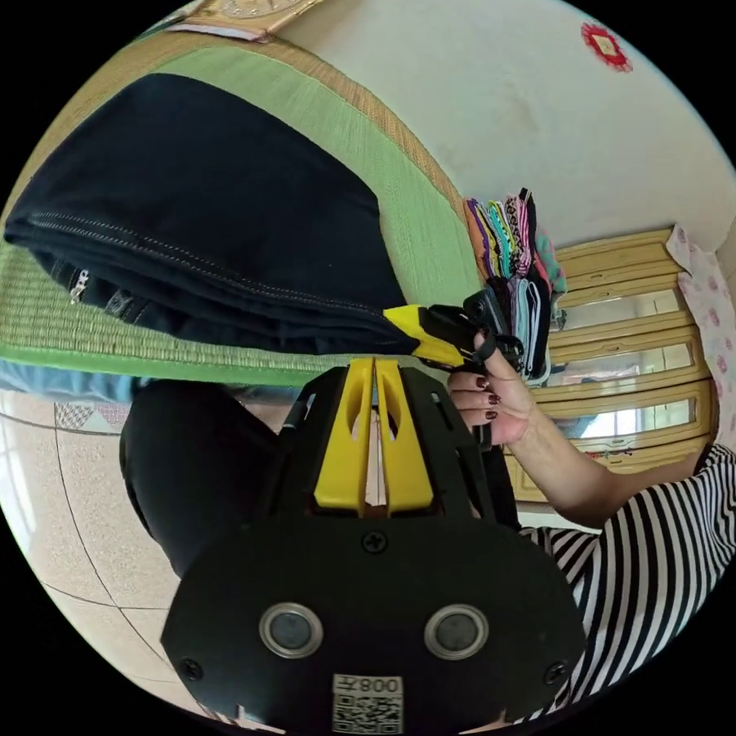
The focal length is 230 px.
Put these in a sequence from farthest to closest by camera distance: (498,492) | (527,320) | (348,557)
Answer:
1. (527,320)
2. (498,492)
3. (348,557)

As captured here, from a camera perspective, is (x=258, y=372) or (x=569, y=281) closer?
(x=258, y=372)

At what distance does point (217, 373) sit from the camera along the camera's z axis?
0.659 ft

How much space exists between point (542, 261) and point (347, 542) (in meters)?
1.770

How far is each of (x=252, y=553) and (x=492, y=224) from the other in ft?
4.783

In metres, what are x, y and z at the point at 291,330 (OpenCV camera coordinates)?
(-0.078, -0.038, 0.226)

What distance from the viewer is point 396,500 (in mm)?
62

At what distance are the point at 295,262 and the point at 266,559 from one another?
271 mm

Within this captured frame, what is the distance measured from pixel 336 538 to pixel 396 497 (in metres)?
0.023

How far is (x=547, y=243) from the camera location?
111.4 centimetres

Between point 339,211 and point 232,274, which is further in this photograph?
point 339,211

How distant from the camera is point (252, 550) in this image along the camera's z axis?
0.143 feet

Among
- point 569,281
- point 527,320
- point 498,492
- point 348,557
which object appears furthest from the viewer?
point 569,281

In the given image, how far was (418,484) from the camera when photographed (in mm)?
66

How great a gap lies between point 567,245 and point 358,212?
83.31 inches

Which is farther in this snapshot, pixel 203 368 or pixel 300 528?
pixel 203 368

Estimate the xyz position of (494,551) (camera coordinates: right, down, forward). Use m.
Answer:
(0.031, 0.046, 0.041)

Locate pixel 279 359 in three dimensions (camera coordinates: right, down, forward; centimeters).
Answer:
(-10.0, -1.0, 25.0)

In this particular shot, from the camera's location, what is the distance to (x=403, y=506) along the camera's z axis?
61 millimetres

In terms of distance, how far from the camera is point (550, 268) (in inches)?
44.80

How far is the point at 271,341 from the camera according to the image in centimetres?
22.8

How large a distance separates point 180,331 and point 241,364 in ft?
0.235

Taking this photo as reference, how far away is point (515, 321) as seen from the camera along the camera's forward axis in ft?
3.020
